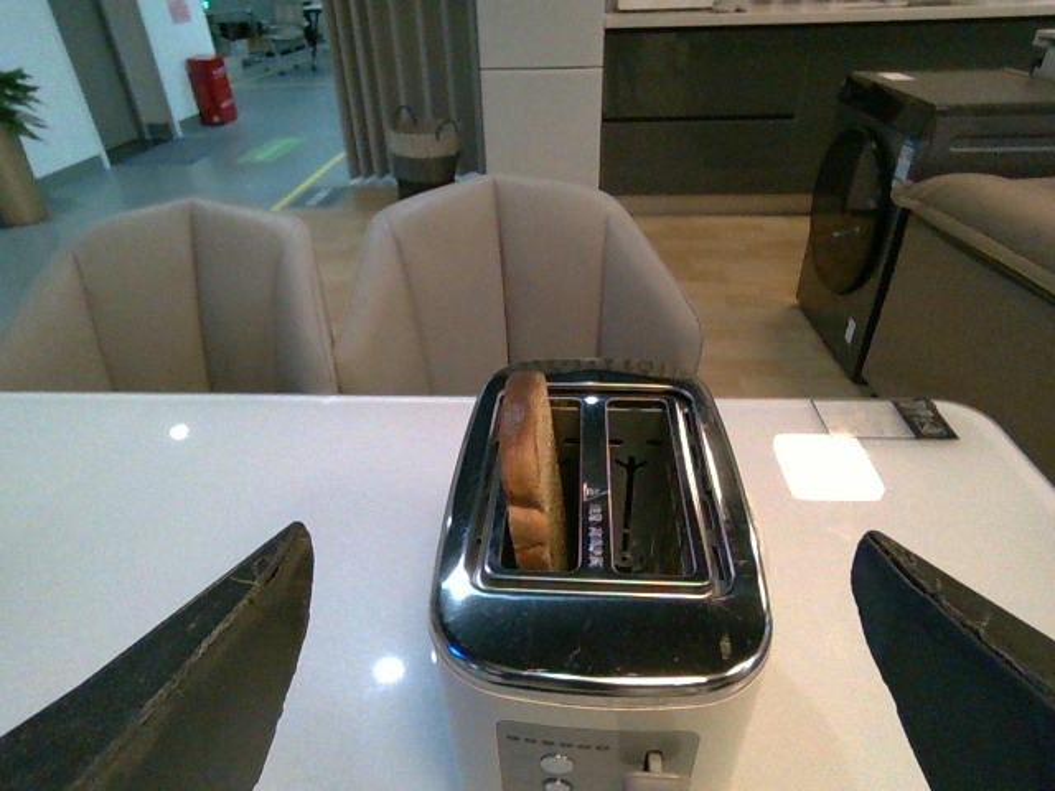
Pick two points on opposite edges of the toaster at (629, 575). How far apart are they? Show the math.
Physical size: about 14.8 cm
Edges: (434, 575), (762, 575)
Size in pixels = 762 - 434 = 328 px
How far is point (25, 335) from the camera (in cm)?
83.4
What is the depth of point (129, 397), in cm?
78.8
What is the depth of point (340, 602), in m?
0.519
